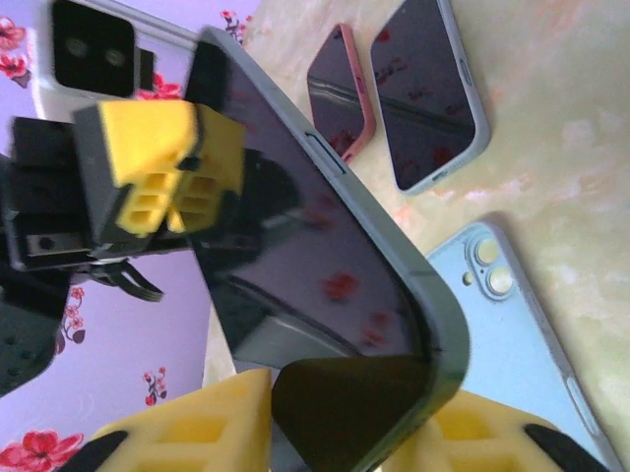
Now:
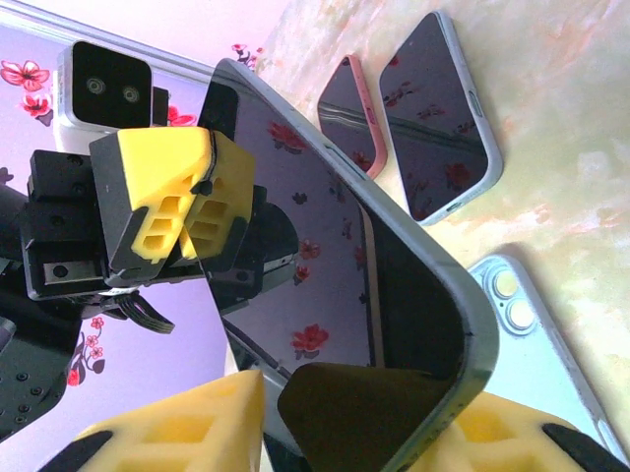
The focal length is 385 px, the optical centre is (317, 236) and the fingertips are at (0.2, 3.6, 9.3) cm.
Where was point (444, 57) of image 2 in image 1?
[436, 26]
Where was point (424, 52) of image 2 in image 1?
[417, 21]
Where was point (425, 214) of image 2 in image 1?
[411, 183]
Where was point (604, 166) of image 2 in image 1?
[589, 134]
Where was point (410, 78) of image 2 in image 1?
[401, 52]
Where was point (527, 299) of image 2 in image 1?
[507, 265]
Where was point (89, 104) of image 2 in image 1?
[70, 68]
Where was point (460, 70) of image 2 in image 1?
[452, 38]
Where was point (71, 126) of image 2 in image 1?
[51, 89]
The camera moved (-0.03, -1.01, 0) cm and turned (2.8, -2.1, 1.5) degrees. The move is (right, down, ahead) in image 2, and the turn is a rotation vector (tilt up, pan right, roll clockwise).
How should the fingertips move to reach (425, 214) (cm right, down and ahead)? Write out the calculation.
Match in image 1: (411, 183)
Lens distortion: small
Without the rotation = (411, 183) rotated by (-2.8, 2.1, -1.5) degrees = (424, 199)
Parallax in y = 199 - 214 = -15 px
Pixels from centre = 199 - 236 = -37 px
Depth = (focal length * move down - pixels from centre * move ahead) / parallax = (385 * (-1.01) - (-37) * 0) / (-15) = (-388.85 - 0) / (-15) = -388.85 / (-15) = 25.9 cm
Right of the camera = (x - centre x) * depth / focal length = (425 - 317) * 25.9 / 385 = 7.3 cm
Down from the camera = (y - centre y) * depth / focal length = (214 - 236) * 25.9 / 385 = -1.5 cm
Offset = (right, down, depth) - fingertips = (7.3, -1.5, 25.9) - (0.2, 3.6, 9.3) = (7.1, -5.1, 16.6) cm
Between the fingers? no
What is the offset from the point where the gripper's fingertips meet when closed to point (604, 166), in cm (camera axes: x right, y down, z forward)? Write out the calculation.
Match in image 1: (589, 134)
Lens distortion: small
Without the rotation = (589, 134) rotated by (-2.8, 2.1, -1.5) degrees = (605, 144)
Parallax in y = 144 - 166 = -22 px
Pixels from centre = 144 - 236 = -92 px
Depth = (focal length * move down - pixels from centre * move ahead) / parallax = (385 * (-1.01) - (-92) * 0) / (-22) = (-388.85 - 0) / (-22) = -388.85 / (-22) = 17.7 cm
Right of the camera ~ 13.4 cm
Down from the camera ~ -3.3 cm
Offset = (right, down, depth) - fingertips = (13.4, -3.3, 17.7) - (0.2, 3.6, 9.3) = (13.2, -6.9, 8.4) cm
Between the fingers? no
